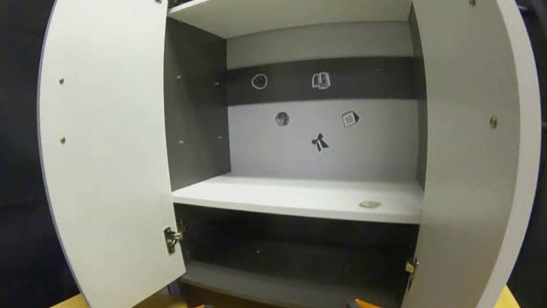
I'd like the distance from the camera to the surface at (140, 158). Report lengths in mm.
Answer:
approx. 459mm
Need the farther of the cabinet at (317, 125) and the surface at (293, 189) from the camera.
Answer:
the cabinet at (317, 125)
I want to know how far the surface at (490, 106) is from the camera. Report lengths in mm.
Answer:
approx. 141mm
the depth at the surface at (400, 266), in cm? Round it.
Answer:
approx. 55cm
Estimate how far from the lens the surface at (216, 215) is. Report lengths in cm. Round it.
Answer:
approx. 70cm
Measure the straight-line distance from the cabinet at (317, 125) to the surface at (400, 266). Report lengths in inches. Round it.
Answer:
approx. 17in
